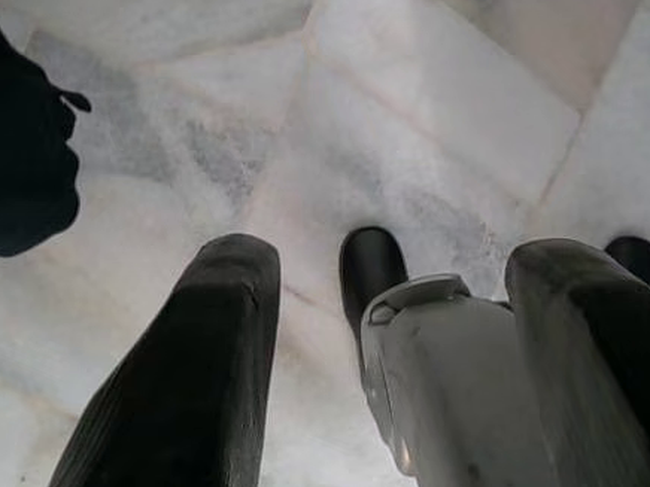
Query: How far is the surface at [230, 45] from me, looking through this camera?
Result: 61.0 cm
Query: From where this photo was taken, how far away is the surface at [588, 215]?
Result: 63.9 cm
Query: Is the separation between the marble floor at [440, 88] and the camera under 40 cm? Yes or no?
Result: no
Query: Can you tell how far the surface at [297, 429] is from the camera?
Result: 65.9 cm
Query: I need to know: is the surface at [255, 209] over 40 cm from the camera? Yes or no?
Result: yes
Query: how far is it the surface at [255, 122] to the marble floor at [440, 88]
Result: 19.5 cm
